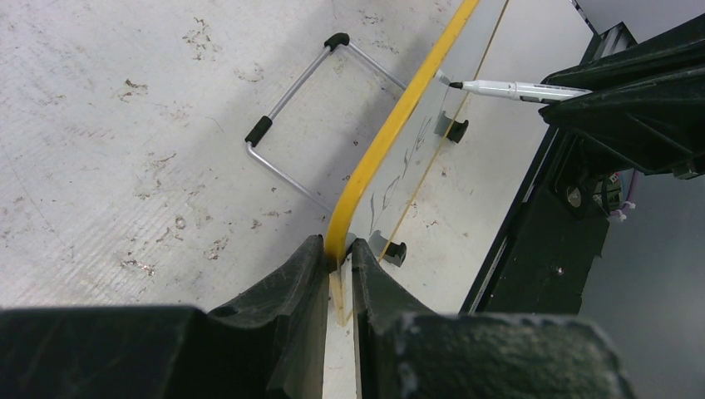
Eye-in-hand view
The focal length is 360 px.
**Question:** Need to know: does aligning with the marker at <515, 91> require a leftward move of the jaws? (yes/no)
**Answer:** No

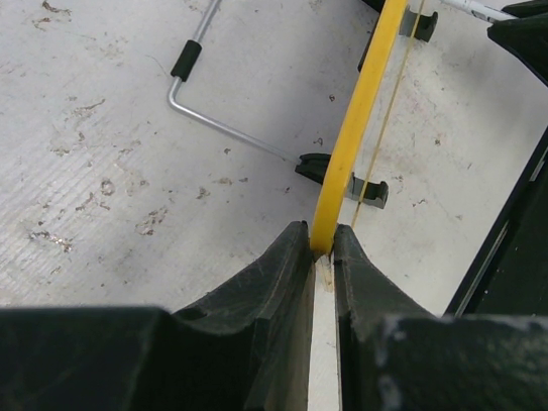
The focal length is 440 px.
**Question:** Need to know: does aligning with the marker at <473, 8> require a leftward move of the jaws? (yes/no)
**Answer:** No

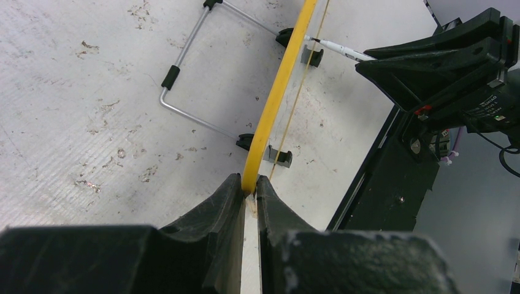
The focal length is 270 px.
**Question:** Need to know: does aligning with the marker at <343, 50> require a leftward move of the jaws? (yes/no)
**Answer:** No

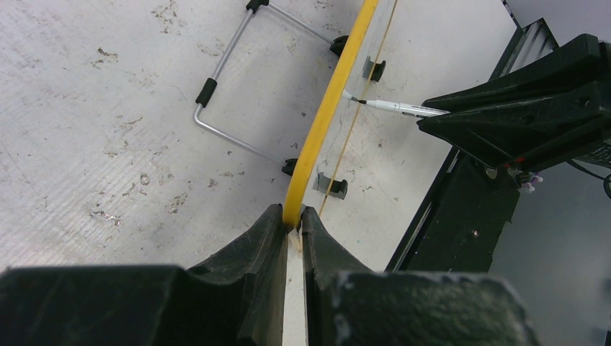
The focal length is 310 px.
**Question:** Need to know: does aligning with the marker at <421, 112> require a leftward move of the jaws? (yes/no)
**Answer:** No

